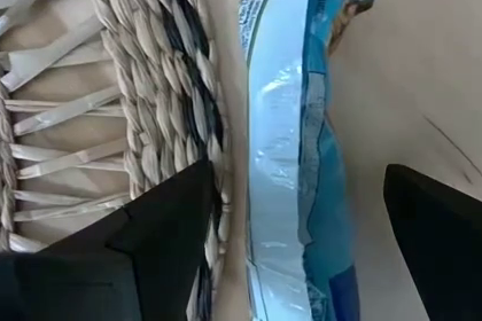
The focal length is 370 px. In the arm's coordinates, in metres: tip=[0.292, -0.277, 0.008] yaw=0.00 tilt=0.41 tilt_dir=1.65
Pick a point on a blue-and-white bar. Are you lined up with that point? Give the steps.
Blue-and-white bar: pixel (292, 161)
Going straight down, the gripper lands at: (306, 182)
Offset right in the image ≈ -0.005 m
Offset up in the image ≈ 0.007 m
Image right, in the arm's axes = (cos(yaw), sin(yaw)) = (cos(0.00), sin(0.00)) = (1.000, 0.000)
Image up, in the arm's axes = (-sin(yaw), cos(yaw)) = (0.000, 1.000)
Move = offset right · image right + offset up · image up = -0.005 · (1.000, 0.000) + 0.007 · (0.000, 1.000) = (-0.005, 0.007) m
Goal = tip + move = (0.292, -0.277) + (-0.005, 0.007) = (0.287, -0.270) m
Distance to move = √((-0.005)² + 0.007²) = 0.009 m
Lined up (within 0.02 m)? 0.009 < 0.02, so yes
